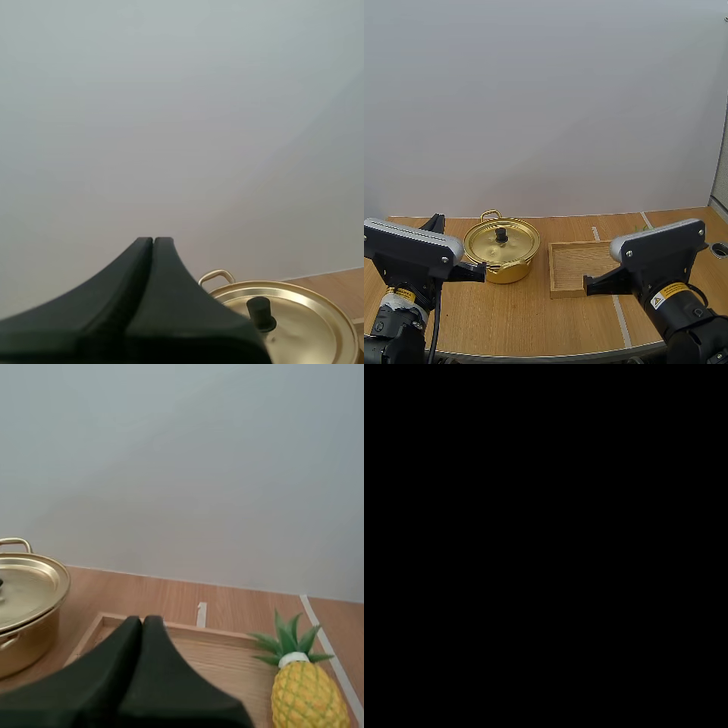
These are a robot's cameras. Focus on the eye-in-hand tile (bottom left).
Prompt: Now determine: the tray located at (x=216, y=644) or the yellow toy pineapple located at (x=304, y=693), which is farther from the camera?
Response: tray

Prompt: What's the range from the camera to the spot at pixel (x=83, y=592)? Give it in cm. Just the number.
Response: 45.5

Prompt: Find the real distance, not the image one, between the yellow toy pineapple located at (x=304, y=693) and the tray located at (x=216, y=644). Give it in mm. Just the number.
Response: 136

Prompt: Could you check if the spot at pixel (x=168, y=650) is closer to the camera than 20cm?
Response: Yes.

